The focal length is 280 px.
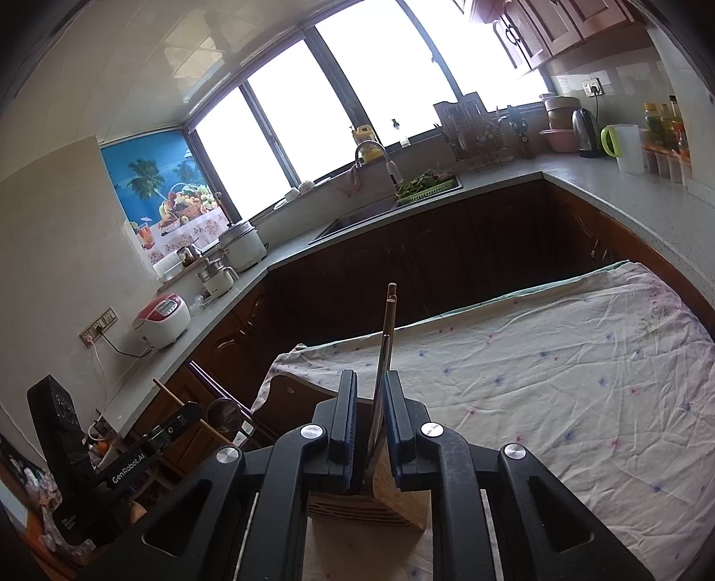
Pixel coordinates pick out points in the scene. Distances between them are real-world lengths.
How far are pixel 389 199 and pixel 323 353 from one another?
3.939 feet

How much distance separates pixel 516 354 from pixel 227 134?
243.9cm

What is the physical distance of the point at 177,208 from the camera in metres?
1.616

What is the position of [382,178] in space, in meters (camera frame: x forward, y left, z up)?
(1.509, -0.114, 0.758)

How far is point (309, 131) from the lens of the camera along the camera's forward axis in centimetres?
164.1

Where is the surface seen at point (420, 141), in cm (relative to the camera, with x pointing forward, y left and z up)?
(136.0, -32.8, 95.7)

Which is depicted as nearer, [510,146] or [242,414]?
[242,414]

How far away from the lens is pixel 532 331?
34.3cm

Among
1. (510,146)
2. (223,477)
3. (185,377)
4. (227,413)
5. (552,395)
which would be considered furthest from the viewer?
(510,146)

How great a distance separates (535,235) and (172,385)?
5.145 feet

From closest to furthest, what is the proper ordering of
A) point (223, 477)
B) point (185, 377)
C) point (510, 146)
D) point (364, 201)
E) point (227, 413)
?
point (223, 477) → point (227, 413) → point (185, 377) → point (510, 146) → point (364, 201)

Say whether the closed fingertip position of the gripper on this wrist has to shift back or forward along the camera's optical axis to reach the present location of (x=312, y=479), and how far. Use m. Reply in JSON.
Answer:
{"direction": "back", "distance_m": 0.061}

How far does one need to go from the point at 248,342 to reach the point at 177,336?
364 millimetres

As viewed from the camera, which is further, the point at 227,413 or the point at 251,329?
the point at 251,329

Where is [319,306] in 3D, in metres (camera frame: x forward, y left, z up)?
(1.500, 0.242, 0.000)

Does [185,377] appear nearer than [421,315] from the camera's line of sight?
Yes

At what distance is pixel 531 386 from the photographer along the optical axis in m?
0.277

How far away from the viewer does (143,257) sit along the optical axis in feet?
4.094

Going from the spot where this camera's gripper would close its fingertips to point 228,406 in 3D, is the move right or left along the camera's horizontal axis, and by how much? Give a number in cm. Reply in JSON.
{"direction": "left", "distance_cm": 12.7}

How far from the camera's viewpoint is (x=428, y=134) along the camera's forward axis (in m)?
1.392

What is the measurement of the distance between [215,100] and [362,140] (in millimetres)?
1379

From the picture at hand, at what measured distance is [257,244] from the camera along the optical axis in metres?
1.723

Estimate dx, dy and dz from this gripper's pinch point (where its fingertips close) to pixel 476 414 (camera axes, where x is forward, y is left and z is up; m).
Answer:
(0.158, -0.132, -0.091)

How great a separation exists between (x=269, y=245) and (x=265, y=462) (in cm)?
213.1

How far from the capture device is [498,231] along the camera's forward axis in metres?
1.018

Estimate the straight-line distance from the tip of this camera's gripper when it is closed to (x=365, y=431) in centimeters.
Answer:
8.5

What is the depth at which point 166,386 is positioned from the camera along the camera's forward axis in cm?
80.3
